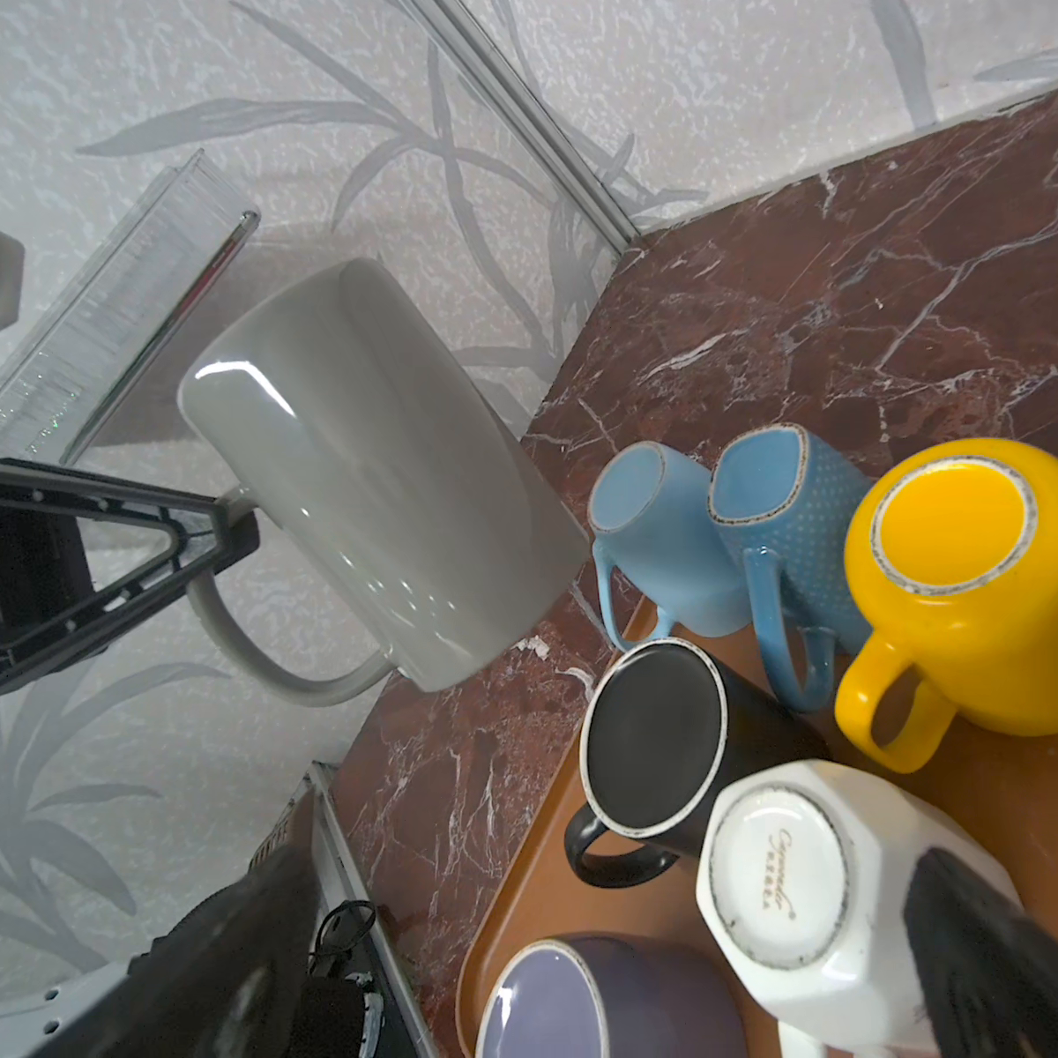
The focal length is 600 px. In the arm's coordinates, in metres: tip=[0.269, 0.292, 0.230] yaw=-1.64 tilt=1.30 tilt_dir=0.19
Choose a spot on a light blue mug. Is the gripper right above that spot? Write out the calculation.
Light blue mug: pixel (786, 494)
Going straight down, the gripper lands at: (875, 962)
Gap right in the image: about 0.011 m (as if seen from straight overhead; perspective puts the point's pixel left of the landing spot)
Gap up in the image: about 0.154 m
Image right, in the arm's axes = (cos(yaw), sin(yaw)) = (cos(-1.64), sin(-1.64)) = (-0.069, -0.998)
Image up, in the arm's axes = (-sin(yaw), cos(yaw)) = (0.998, -0.069)
Move = gap right * image right + gap up * image up = 0.011 * (-0.069, -0.998) + 0.154 * (0.998, -0.069) = (0.153, -0.022) m
Goal = tip + move = (0.269, 0.292) + (0.153, -0.022) = (0.422, 0.270) m
Length of the move = sqrt(0.153^2 + (-0.022)^2) = 0.155 m
Lined up (within 0.02 m)? 0.155 >= 0.02, so no
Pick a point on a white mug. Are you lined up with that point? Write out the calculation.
White mug: pixel (821, 835)
Going straight down, the gripper lands at: (875, 962)
Gap right in the image: about -0.005 m
Gap up in the image: about 0.029 m
Image right, in the arm's axes = (cos(yaw), sin(yaw)) = (cos(-1.64), sin(-1.64)) = (-0.069, -0.998)
Image up, in the arm's axes = (-sin(yaw), cos(yaw)) = (0.998, -0.069)
Move = gap right * image right + gap up * image up = -0.005 * (-0.069, -0.998) + 0.029 * (0.998, -0.069) = (0.029, 0.003) m
Goal = tip + move = (0.269, 0.292) + (0.029, 0.003) = (0.298, 0.295) m
Length of the move = sqrt(0.029^2 + 0.003^2) = 0.029 m
Lined up (within 0.02 m)? 0.029 >= 0.02, so no
